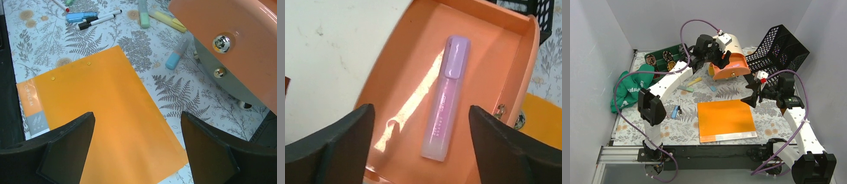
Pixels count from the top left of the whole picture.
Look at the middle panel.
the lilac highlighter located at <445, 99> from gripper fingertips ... 2.9 inches
